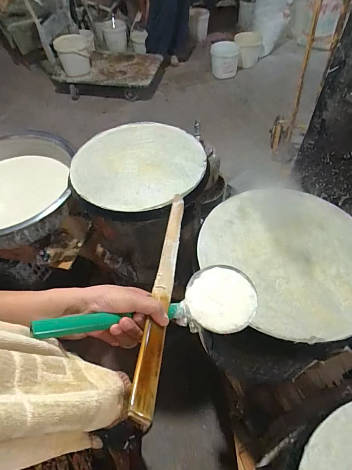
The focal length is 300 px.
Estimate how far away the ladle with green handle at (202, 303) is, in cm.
39.1
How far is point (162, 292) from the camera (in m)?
0.423
